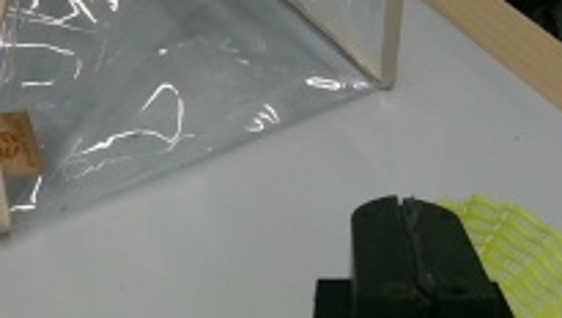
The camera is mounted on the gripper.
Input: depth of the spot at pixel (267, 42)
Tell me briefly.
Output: It's about 41.7 centimetres away.
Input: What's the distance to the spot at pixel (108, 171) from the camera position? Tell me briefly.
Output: About 33.1 centimetres from the camera.
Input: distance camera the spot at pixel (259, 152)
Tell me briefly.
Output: Somewhere near 34.7 centimetres.
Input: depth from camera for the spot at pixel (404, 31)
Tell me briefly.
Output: About 44.2 centimetres.
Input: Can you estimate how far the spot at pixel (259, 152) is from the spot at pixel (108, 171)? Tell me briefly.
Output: It's about 8.2 centimetres.
